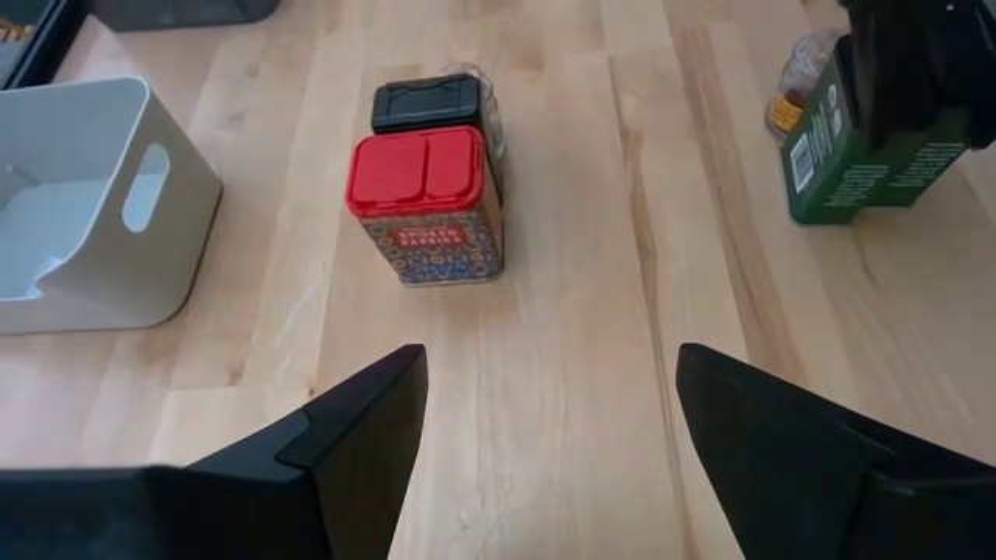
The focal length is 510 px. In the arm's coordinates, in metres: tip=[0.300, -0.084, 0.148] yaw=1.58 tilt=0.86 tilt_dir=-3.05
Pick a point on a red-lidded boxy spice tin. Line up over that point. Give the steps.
Red-lidded boxy spice tin: pixel (427, 206)
Where the gripper would land: (557, 478)
Gap right in the picture ~ -0.053 m
Gap up in the picture ~ 0.107 m
Picture right, in the arm's axes = (cos(yaw), sin(yaw)) = (cos(1.58), sin(1.58)) = (-0.009, 1.000)
Picture up, in the arm's axes = (-sin(yaw), cos(yaw)) = (-1.000, -0.009)
Move = gap right * picture right + gap up * picture up = -0.053 * (-0.009, 1.000) + 0.107 * (-1.000, -0.009) = (-0.107, -0.054) m
Target = tip + move = (0.300, -0.084) + (-0.107, -0.054) = (0.193, -0.138) m
Distance to move = sqrt((-0.107)**2 + (-0.054)**2) = 0.120 m
Lined up before moving (within 0.02 m)? 0.120 >= 0.02, so no
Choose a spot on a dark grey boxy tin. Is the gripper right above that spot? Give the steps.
Dark grey boxy tin: pixel (428, 103)
Where the gripper would land: (557, 478)
Gap right in the picture ~ -0.055 m
Gap up in the picture ~ 0.168 m
Picture right, in the arm's axes = (cos(yaw), sin(yaw)) = (cos(1.58), sin(1.58)) = (-0.009, 1.000)
Picture up, in the arm's axes = (-sin(yaw), cos(yaw)) = (-1.000, -0.009)
Move = gap right * picture right + gap up * picture up = -0.055 * (-0.009, 1.000) + 0.168 * (-1.000, -0.009) = (-0.168, -0.057) m
Target = tip + move = (0.300, -0.084) + (-0.168, -0.057) = (0.132, -0.141) m
Distance to move = sqrt((-0.168)**2 + (-0.057)**2) = 0.177 m
Lined up (within 0.02 m)? 0.177 >= 0.02, so no
